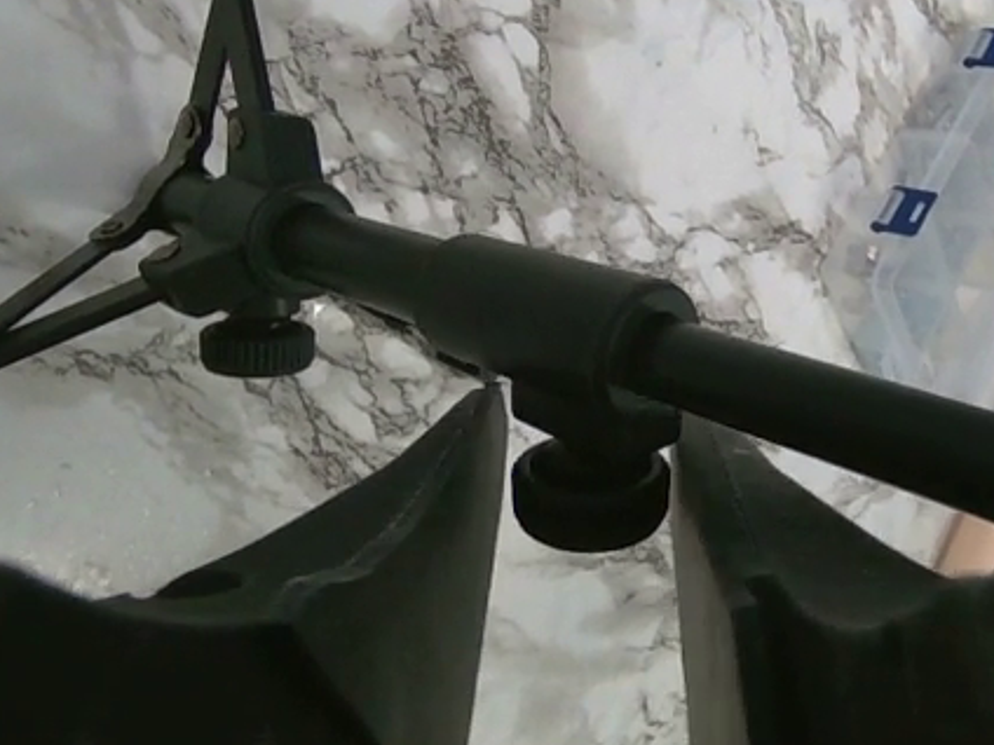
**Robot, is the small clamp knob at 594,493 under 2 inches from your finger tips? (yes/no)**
Yes

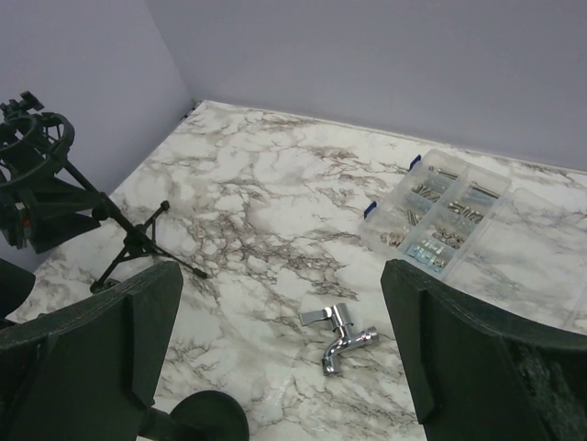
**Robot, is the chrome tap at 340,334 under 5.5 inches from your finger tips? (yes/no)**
No

